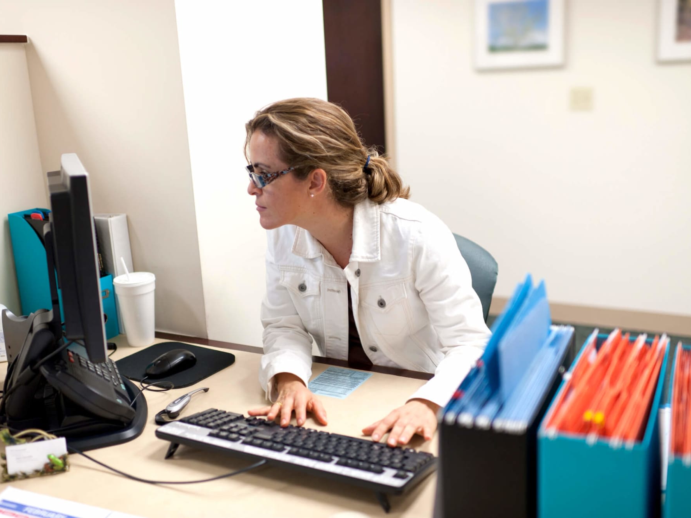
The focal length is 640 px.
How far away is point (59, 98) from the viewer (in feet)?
6.21

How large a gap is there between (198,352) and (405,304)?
54 centimetres

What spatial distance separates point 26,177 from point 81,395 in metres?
1.00

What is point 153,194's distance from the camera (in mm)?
1836

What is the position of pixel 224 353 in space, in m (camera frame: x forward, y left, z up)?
(1.60, 0.30, -0.24)

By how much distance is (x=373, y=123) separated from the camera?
3779 mm

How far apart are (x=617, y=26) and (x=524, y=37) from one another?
1.42ft

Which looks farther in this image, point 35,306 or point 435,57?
point 435,57

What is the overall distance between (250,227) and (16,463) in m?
1.15

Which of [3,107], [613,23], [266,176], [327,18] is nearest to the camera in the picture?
[266,176]

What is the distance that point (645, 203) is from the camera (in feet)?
10.7

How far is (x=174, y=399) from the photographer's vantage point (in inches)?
53.1

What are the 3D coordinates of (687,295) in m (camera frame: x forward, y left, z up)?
(3.29, -1.73, -0.19)

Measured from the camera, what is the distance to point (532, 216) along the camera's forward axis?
3.52m

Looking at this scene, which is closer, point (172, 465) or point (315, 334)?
point (172, 465)

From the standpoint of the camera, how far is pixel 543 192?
3.46 meters

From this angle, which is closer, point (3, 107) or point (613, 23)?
point (3, 107)

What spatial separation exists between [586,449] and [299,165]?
1073mm

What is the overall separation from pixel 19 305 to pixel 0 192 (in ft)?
1.11

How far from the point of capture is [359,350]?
1.75 metres

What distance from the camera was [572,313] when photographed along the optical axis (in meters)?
3.60

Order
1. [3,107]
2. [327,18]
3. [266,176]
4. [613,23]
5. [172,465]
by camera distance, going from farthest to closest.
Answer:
[327,18]
[613,23]
[3,107]
[266,176]
[172,465]

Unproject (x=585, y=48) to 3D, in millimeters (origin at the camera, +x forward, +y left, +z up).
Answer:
(3215, -1192, 1050)
